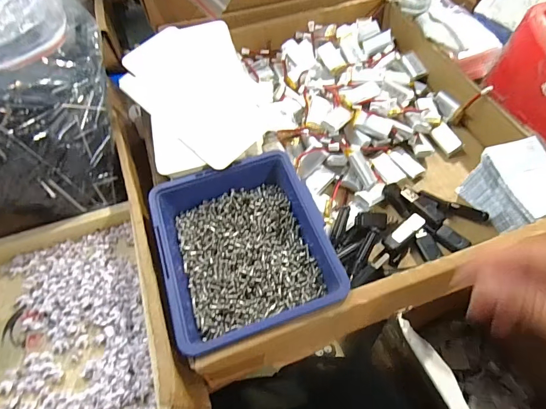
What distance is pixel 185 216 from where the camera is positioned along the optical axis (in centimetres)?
31.4

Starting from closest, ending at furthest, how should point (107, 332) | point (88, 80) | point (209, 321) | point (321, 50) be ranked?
point (209, 321) < point (107, 332) < point (88, 80) < point (321, 50)

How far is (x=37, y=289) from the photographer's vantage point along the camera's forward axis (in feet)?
1.04

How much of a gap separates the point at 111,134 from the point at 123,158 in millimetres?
31

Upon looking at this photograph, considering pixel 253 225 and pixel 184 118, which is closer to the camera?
pixel 253 225

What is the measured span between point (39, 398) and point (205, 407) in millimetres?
121

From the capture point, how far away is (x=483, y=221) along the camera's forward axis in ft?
1.10

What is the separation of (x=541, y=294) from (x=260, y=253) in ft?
0.63

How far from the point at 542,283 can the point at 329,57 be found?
0.34 m

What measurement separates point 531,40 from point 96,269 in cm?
46.9

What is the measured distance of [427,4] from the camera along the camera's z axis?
1.436ft

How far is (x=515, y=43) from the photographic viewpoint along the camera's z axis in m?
0.37

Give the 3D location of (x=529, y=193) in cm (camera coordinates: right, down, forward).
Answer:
(21.3, -0.9, 29.3)

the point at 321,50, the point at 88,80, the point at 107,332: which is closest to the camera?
the point at 107,332

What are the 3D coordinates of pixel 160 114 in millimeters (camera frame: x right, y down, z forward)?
(-106, -85, 341)

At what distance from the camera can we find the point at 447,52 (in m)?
0.40

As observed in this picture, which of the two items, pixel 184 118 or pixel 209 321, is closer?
pixel 209 321

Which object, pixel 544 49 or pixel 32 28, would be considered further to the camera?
pixel 544 49

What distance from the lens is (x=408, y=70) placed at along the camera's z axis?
1.457ft

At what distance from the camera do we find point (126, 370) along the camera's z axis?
0.27 meters

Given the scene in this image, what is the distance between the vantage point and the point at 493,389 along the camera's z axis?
2.633ft

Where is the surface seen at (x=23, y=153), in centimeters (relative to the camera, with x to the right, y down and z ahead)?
(-19.6, -4.1, 29.0)

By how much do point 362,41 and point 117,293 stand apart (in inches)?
15.80
